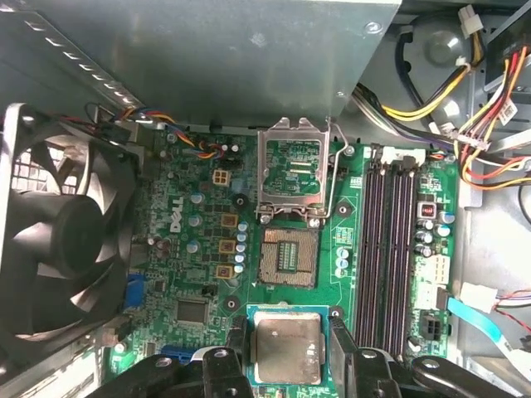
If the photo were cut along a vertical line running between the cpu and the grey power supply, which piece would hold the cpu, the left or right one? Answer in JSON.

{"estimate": "right"}

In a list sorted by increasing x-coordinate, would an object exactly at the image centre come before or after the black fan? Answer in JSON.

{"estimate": "after"}

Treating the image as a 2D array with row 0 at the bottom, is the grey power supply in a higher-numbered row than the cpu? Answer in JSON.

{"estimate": "yes"}

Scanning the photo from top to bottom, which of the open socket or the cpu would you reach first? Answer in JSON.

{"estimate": "the open socket"}

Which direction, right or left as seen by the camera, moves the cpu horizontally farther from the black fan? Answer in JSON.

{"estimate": "right"}

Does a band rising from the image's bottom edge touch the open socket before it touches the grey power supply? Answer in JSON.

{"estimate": "yes"}

